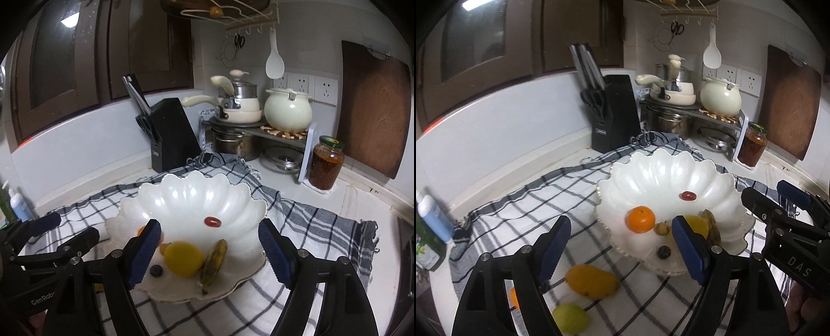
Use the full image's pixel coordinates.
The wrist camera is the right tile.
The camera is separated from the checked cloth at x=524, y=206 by 31.3 cm.
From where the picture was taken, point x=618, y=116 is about 42.4 cm away.
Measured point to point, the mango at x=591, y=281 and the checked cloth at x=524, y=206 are 24.0 cm apart.
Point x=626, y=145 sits 50.9 cm from the camera.
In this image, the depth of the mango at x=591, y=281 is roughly 17.4 cm.
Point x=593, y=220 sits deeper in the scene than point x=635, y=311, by 13.1 cm.
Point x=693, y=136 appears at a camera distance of 60.9 cm.
